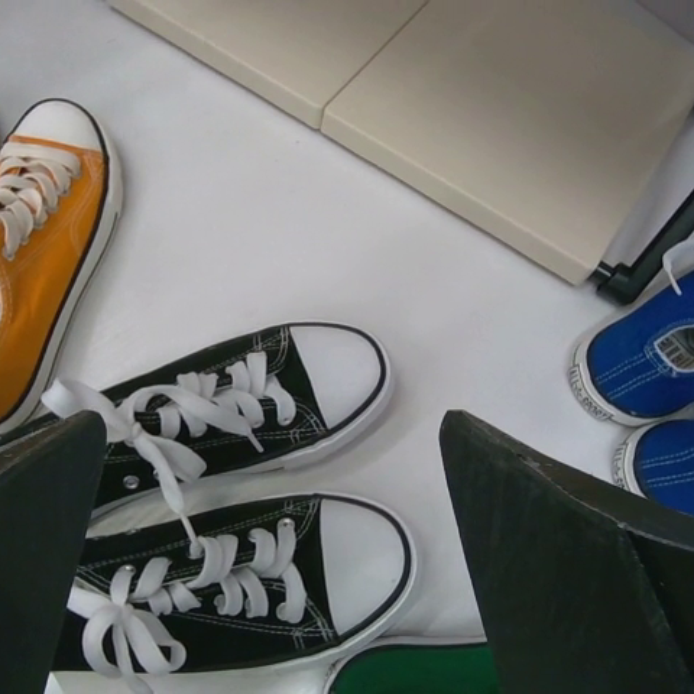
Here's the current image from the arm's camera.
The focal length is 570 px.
- What horizontal direction, left or right, takes the orange shoe located at 19,260 to the green shoe located at 405,664 in this picture?
(A) left
(B) right
- (B) right
- Considering only the vertical axis of the image, is the green shoe located at 405,664 down or up from the orange shoe located at 19,260?
(A) up
(B) down
- (B) down
